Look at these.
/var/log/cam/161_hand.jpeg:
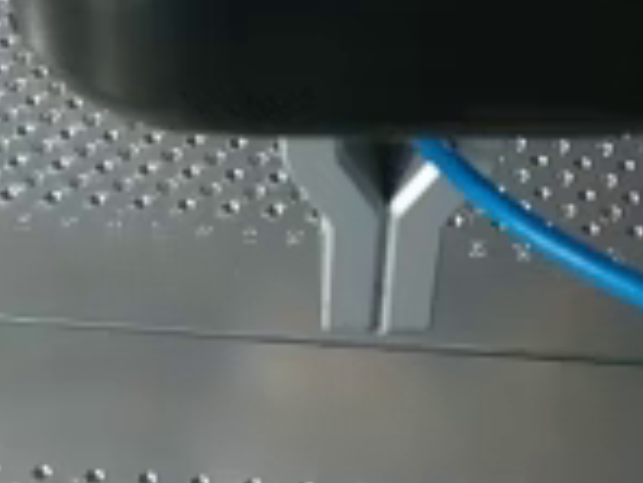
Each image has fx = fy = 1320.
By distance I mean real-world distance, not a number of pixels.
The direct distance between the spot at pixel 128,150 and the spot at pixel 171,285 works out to 3.3 in.
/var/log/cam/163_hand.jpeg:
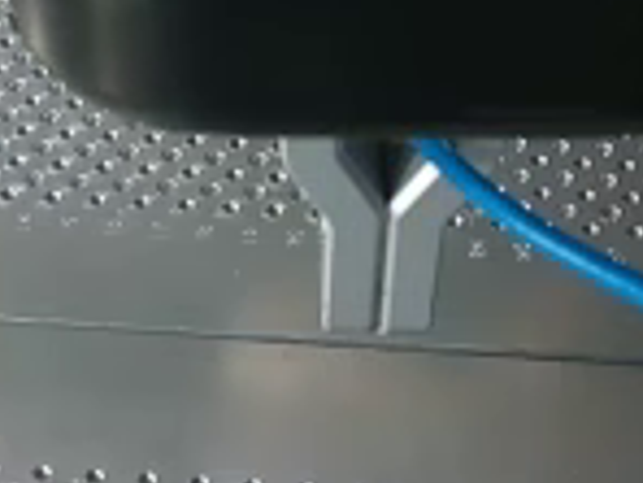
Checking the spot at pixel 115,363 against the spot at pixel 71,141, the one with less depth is the spot at pixel 115,363.
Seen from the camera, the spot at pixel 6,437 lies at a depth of 19.9 in.
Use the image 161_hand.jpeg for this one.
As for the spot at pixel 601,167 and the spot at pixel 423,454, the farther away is the spot at pixel 601,167.
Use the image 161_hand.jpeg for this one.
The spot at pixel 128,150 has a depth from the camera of 23.9 in.
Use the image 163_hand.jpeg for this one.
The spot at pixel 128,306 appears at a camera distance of 21.5 in.
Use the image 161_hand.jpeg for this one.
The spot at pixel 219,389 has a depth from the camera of 20.6 in.
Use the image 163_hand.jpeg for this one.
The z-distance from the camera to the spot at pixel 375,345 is 21.2 in.
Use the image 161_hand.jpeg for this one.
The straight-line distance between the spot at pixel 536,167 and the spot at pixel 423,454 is 6.5 in.
